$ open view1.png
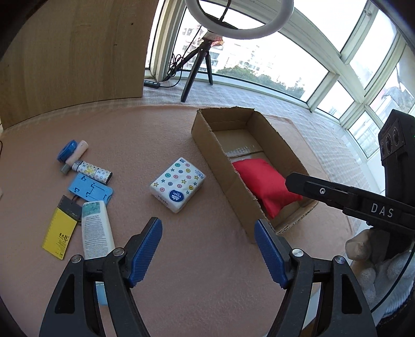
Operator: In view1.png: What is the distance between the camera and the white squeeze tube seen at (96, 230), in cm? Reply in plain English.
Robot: The camera depth at the white squeeze tube seen at (96, 230) is 16.0 cm.
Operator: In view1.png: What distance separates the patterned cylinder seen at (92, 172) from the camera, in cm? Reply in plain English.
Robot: From where the picture was taken, the patterned cylinder seen at (92, 172) is about 21.2 cm away.
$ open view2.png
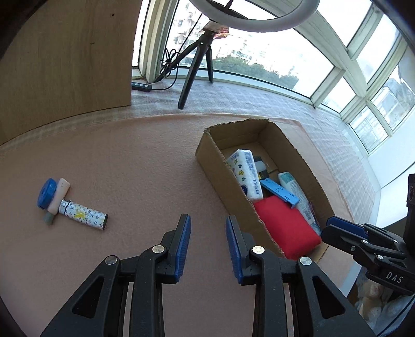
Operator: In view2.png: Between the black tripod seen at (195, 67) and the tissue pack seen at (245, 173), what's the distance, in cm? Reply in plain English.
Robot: The estimated distance from the tissue pack seen at (245, 173) to the black tripod seen at (195, 67) is 25.3 cm.
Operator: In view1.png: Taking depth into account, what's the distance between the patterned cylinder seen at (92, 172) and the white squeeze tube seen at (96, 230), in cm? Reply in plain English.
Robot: Measured point to point, the patterned cylinder seen at (92, 172) and the white squeeze tube seen at (96, 230) are 10.3 cm apart.
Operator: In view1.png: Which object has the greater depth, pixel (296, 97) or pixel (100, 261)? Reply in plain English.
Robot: From the camera's viewpoint, the farther of pixel (296, 97) and pixel (100, 261) is pixel (296, 97).
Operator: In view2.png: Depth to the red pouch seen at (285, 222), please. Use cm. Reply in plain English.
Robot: The red pouch seen at (285, 222) lies at roughly 20.4 cm from the camera.
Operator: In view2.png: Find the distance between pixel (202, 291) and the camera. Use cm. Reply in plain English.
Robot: Relative to the camera, pixel (202, 291) sits at a depth of 17.1 cm.
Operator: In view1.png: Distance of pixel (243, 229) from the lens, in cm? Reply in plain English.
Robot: The camera sees pixel (243, 229) at a depth of 25.4 cm.
